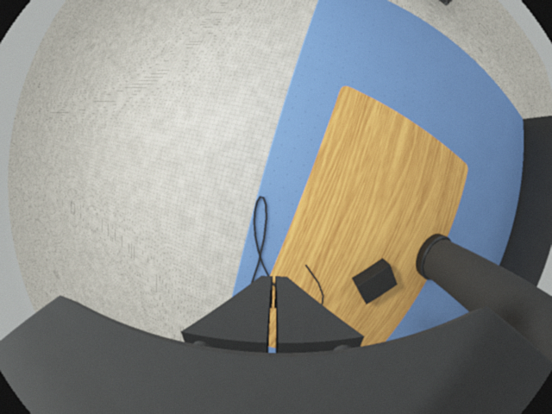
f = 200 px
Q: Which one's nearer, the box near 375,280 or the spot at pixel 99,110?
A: box near 375,280
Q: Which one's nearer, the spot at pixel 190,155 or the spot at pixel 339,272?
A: spot at pixel 339,272
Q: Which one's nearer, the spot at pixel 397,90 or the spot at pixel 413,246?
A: spot at pixel 397,90
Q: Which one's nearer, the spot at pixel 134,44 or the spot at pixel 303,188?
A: spot at pixel 303,188
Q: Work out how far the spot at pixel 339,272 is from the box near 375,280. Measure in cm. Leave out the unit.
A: 6
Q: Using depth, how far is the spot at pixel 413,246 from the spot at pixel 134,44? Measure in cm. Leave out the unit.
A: 176
